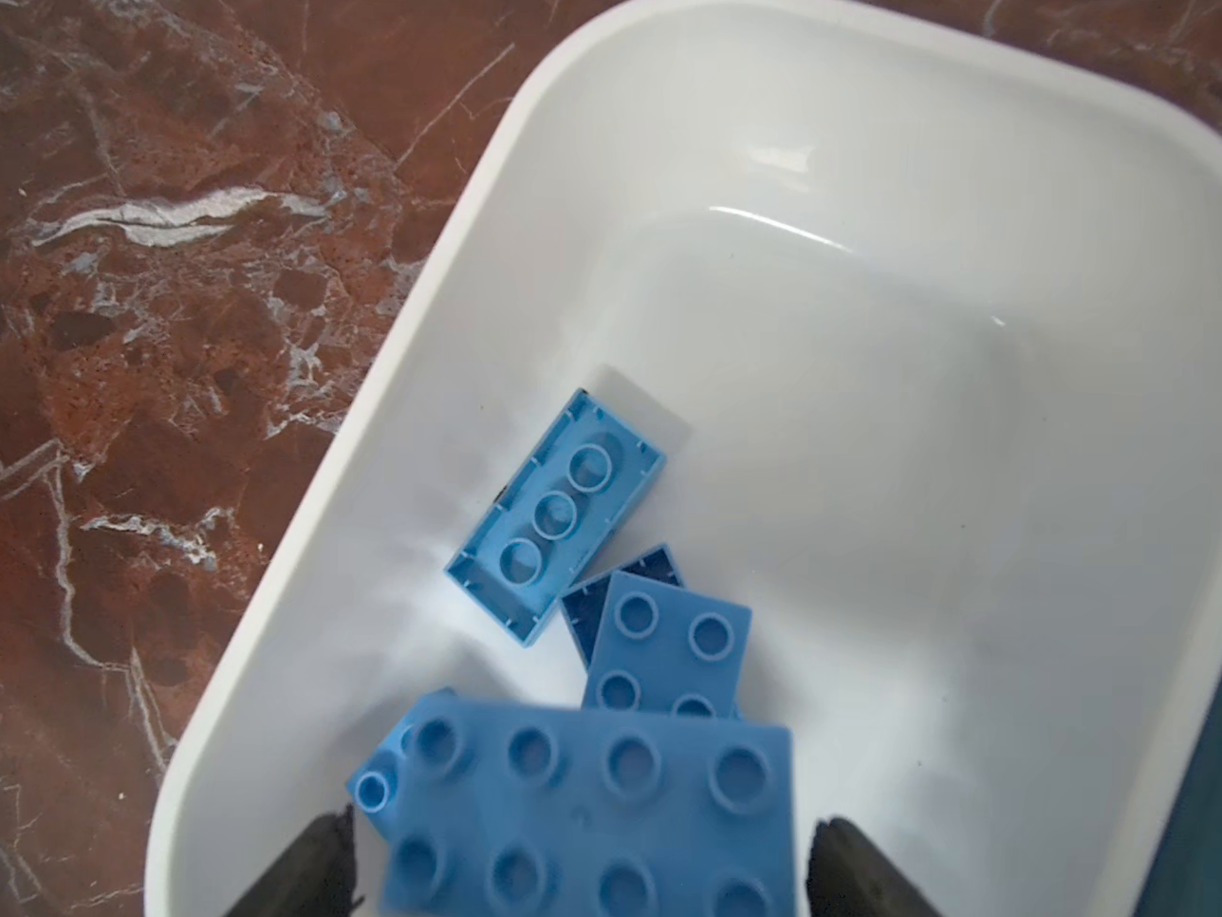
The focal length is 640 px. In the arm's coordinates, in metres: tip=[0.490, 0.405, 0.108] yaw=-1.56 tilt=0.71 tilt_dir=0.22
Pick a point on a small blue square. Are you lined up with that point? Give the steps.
Small blue square: at (672, 656)
Where the gripper would land if lowered straight down: (633, 749)
Gap right in the image ≈ 0.013 m
Gap up in the image ≈ 0.025 m
Image right, in the arm's axes = (cos(yaw), sin(yaw)) = (cos(-1.56), sin(-1.56)) = (0.011, -1.000)
Image up, in the arm's axes = (-sin(yaw), cos(yaw)) = (1.000, 0.011)
Move = gap right × image right + gap up × image up = 0.013 × (0.011, -1.000) + 0.025 × (1.000, 0.011) = (0.025, -0.013) m
New position = tip + move = (0.490, 0.405) + (0.025, -0.013) = (0.515, 0.392) m
Distance to move = √(0.025² + (-0.013)²) = 0.028 m
Lined up (within 0.02 m)? 0.028 ≥ 0.02, so no
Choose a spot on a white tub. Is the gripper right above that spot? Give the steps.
White tub: at (770, 15)
Where the gripper would land if lowered straight down: (633, 749)
Gap right in the image ≈ 0.040 m
Gap up in the image ≈ 0.155 m
Image right, in the arm's axes = (cos(yaw), sin(yaw)) = (cos(-1.56), sin(-1.56)) = (0.011, -1.000)
Image up, in the arm's axes = (-sin(yaw), cos(yaw)) = (1.000, 0.011)
Move = gap right × image right + gap up × image up = 0.040 × (0.011, -1.000) + 0.155 × (1.000, 0.011) = (0.155, -0.038) m
New position = tip + move = (0.490, 0.405) + (0.155, -0.038) = (0.645, 0.367) m
Distance to move = √(0.155² + (-0.038)²) = 0.160 m
Lined up (within 0.02 m)? 0.160 ≥ 0.02, so no
